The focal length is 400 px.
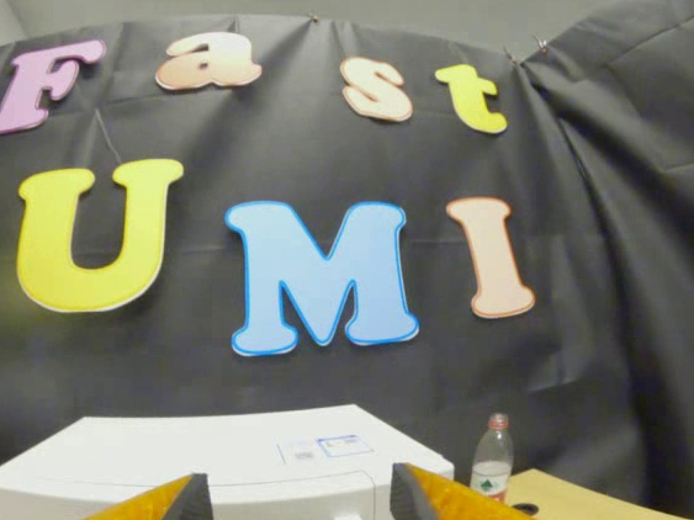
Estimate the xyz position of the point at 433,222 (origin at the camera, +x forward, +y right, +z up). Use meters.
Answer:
(0.872, 0.195, 0.098)

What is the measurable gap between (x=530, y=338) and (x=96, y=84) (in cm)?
124.7

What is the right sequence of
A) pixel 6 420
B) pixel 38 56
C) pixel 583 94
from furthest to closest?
1. pixel 583 94
2. pixel 38 56
3. pixel 6 420

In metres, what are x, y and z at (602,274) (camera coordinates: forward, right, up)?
(0.944, 0.724, -0.024)

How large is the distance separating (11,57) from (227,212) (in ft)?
3.151

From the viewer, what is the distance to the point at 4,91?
66.0 centimetres

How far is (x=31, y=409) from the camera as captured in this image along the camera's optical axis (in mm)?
481

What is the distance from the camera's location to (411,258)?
2.700 ft

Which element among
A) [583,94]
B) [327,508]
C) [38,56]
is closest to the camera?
[327,508]

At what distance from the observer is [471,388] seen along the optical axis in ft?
2.477

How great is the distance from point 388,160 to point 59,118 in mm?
780

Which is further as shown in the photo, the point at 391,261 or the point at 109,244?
the point at 391,261

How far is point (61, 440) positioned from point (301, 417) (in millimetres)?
330

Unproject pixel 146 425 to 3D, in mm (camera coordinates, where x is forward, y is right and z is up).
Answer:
(445, -272, -257)

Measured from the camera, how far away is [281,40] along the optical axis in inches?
36.24

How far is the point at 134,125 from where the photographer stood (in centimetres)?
72.9

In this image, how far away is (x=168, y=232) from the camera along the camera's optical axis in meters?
0.669

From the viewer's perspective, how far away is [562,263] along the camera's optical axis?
935mm

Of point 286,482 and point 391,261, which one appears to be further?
point 391,261

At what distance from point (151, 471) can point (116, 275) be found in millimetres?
444

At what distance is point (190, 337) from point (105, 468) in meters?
0.369

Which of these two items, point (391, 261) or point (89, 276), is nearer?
point (89, 276)

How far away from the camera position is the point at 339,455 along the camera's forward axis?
1.123 ft
